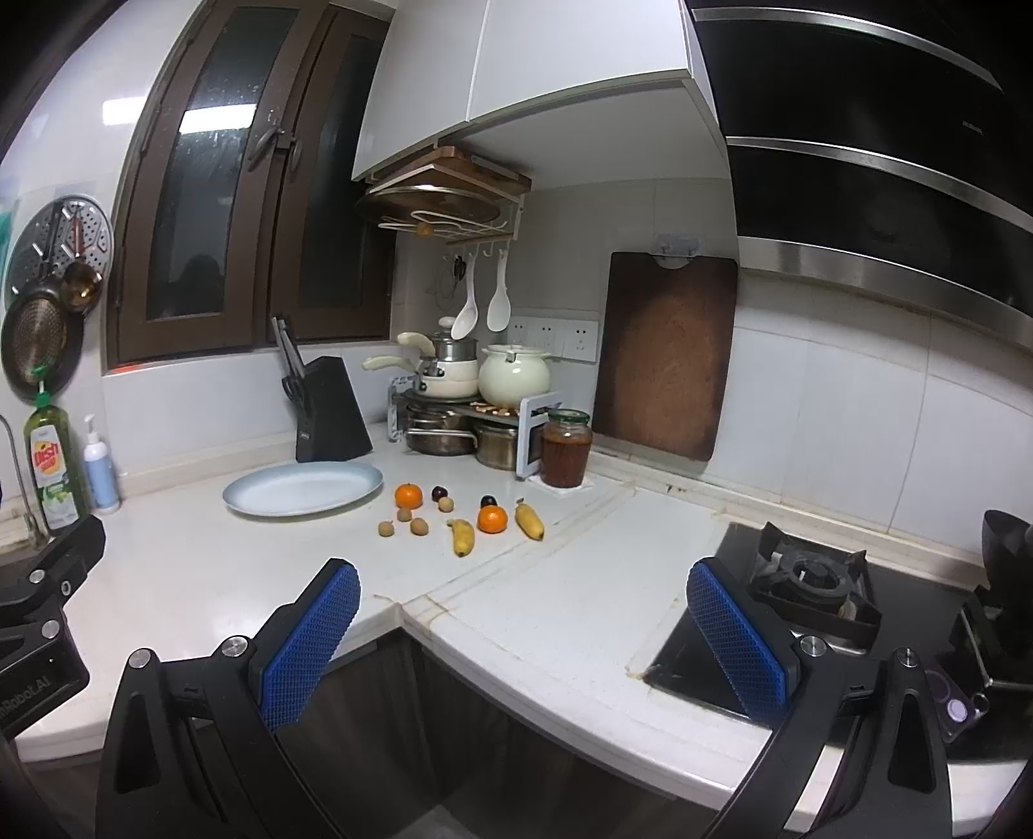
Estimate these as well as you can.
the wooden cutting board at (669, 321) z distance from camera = 70.8 centimetres
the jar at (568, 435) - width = 9.1 centimetres
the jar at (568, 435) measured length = 15.4 centimetres
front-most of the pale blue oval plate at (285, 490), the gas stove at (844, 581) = the gas stove
